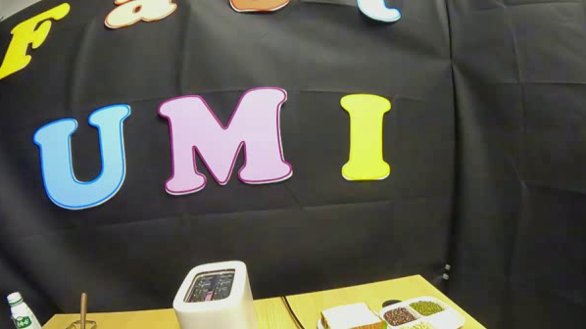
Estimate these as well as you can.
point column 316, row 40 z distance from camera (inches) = 37
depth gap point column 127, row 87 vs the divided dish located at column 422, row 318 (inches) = 12
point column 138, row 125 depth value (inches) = 33
